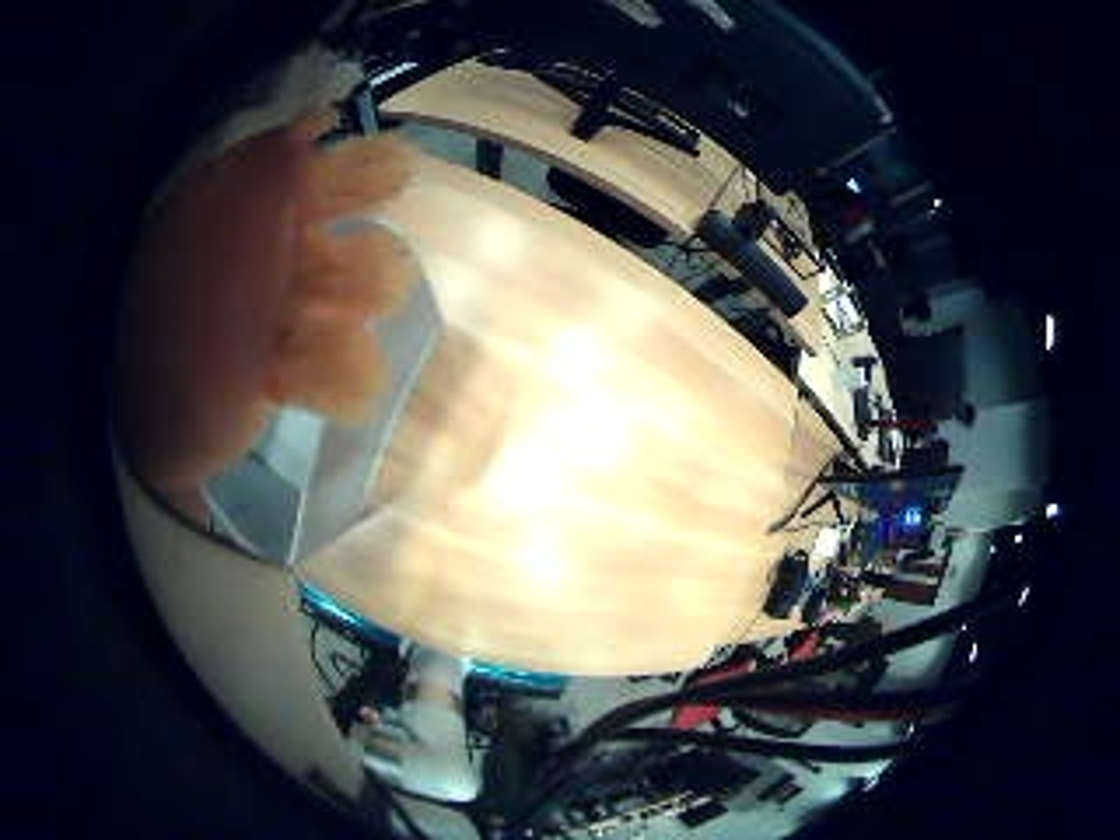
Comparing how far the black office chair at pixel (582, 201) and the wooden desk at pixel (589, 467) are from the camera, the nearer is the wooden desk.
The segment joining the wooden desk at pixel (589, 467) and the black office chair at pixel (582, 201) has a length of 30.3 inches.
